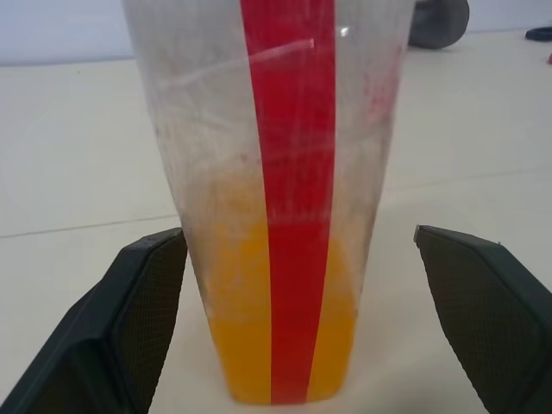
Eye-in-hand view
What is the distance between the camera and pixel (x=297, y=302)? Report lengths in inches. A rough figure will do. Spell it out.
Three inches.

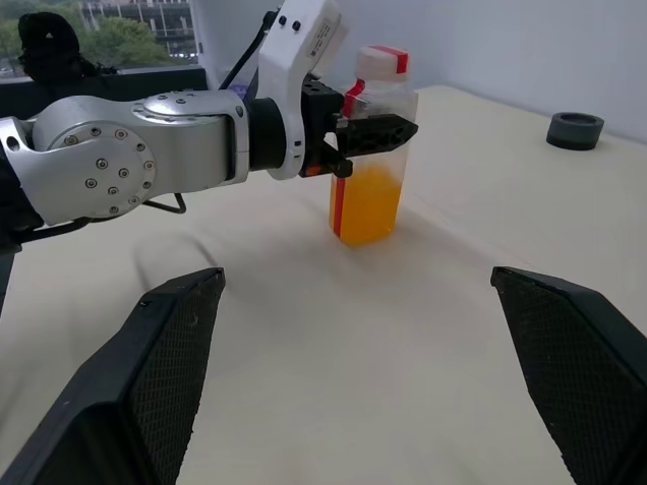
What is the distance between the camera and the orange drink seen at (x=367, y=206)? Report lengths in inches. A rough figure will do. Spell it out.
Fourteen inches.

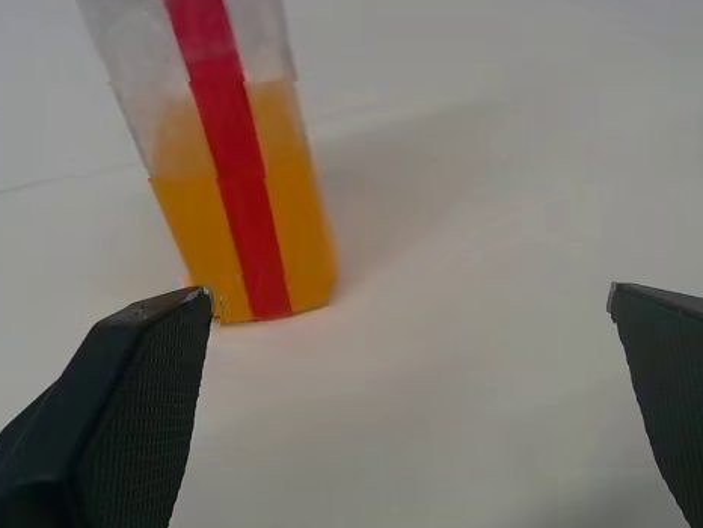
What is the distance between the camera and the bottle seen at (x=208, y=98)? Report lengths in inches. A rough figure will do. Spell it out.
Six inches.

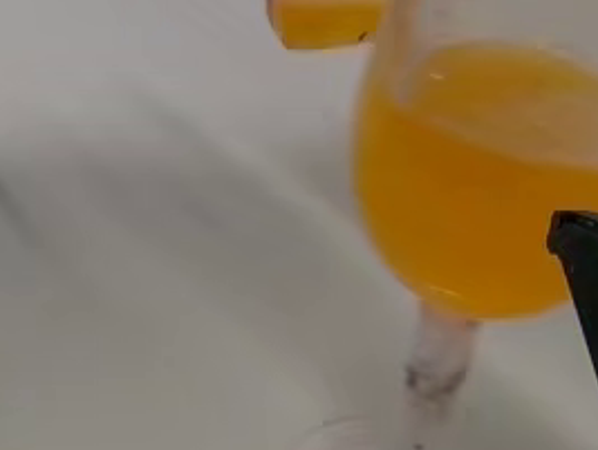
What is the distance between the camera and pixel (x=191, y=171)? Report lengths in inches. A rough figure will do. Spell it out.
Sixteen inches.

